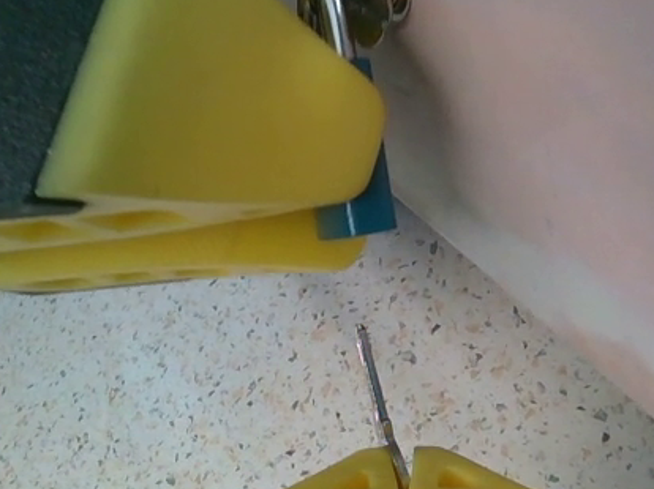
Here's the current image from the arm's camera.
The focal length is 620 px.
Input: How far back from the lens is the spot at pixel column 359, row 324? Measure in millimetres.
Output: 205 mm
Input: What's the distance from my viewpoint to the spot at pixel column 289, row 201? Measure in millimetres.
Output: 76 mm
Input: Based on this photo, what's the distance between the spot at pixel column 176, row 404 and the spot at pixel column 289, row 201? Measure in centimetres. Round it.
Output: 18 cm
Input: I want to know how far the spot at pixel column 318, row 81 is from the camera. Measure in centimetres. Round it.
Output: 8 cm
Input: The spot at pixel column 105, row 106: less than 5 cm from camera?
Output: no
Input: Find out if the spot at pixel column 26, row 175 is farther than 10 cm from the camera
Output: no
